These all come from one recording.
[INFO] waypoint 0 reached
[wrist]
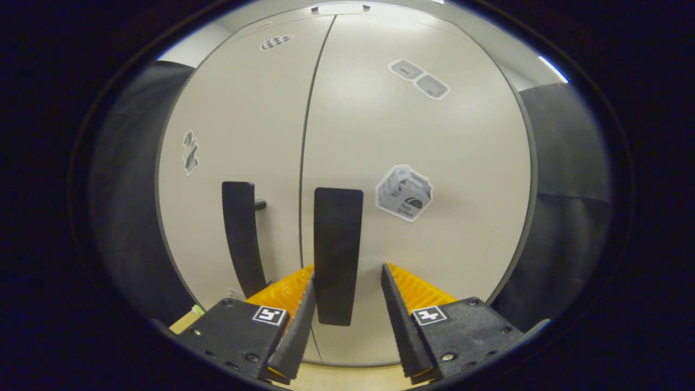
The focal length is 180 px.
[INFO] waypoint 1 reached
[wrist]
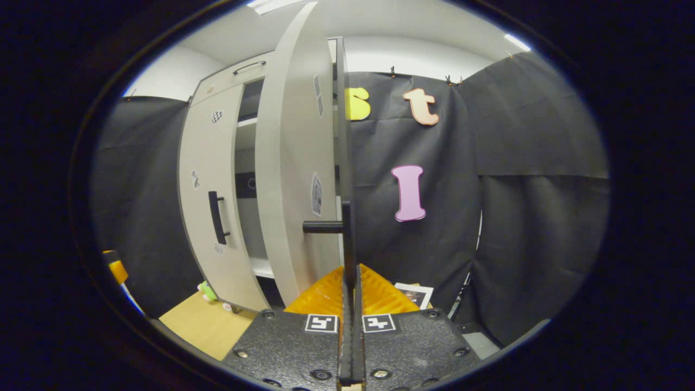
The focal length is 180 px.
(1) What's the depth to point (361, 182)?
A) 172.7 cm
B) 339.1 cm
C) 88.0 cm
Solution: C
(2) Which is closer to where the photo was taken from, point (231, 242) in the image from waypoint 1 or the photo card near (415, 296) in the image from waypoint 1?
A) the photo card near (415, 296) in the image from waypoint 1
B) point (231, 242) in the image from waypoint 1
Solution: B
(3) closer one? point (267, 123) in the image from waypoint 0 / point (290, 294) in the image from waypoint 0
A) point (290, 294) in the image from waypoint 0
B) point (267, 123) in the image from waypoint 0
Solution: A
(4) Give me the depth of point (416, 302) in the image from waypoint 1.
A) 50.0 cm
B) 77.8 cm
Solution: A
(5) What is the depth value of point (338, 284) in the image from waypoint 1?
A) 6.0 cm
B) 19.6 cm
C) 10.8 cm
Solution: C
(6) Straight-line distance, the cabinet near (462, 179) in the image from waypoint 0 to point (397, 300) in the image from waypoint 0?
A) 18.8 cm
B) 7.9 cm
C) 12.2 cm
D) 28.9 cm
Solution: C
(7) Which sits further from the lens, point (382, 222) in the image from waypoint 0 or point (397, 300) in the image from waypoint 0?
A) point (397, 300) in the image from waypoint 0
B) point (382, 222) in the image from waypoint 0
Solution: B
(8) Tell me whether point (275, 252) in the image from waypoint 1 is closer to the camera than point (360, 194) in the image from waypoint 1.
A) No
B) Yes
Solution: B
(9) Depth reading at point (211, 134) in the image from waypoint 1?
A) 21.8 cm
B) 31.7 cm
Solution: B
